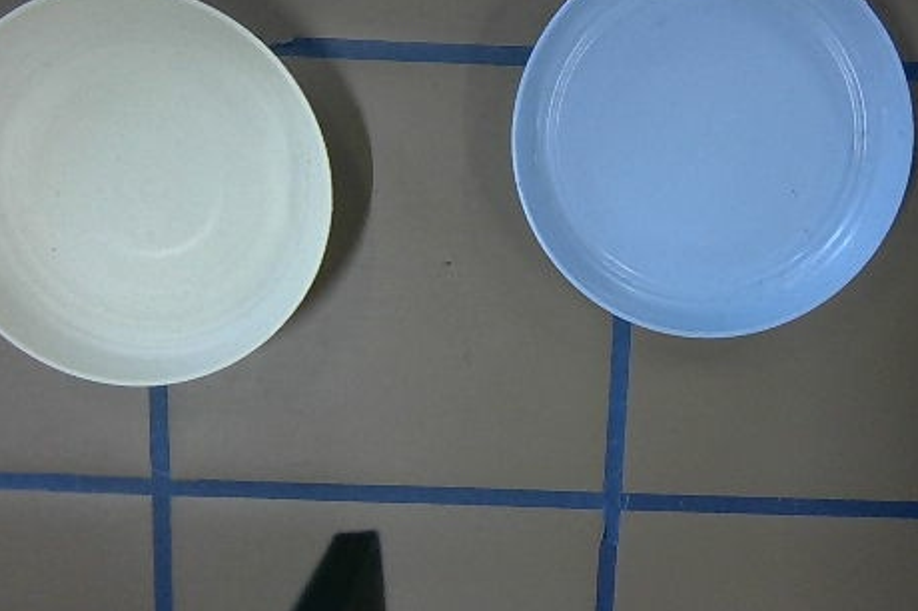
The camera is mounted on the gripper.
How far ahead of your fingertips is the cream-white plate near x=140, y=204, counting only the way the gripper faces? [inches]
About 12.8 in.

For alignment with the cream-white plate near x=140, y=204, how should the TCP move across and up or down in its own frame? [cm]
The gripper should go 24.8 cm to the left and 3.3 cm up.

